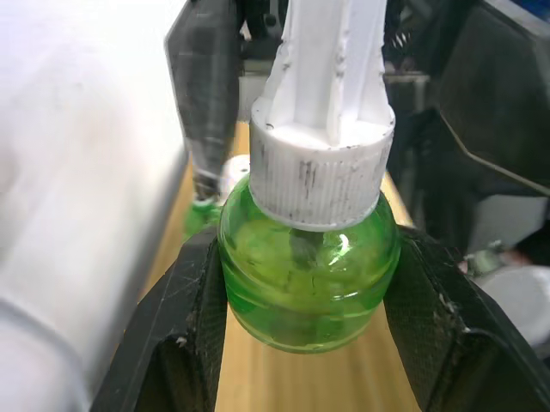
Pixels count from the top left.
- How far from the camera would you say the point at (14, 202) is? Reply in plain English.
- 0.180 m.
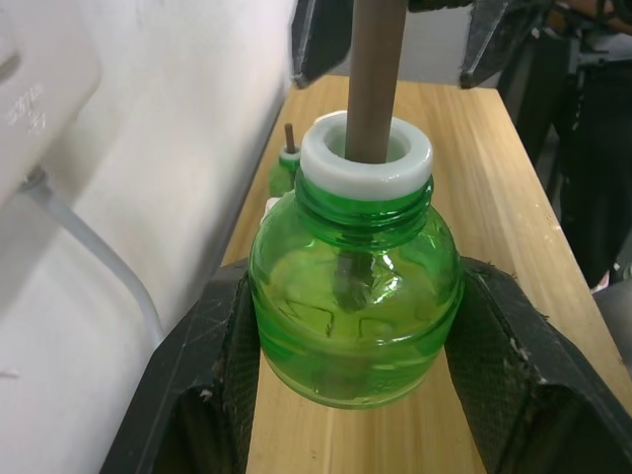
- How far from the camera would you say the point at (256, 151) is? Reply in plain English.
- 0.454 m.
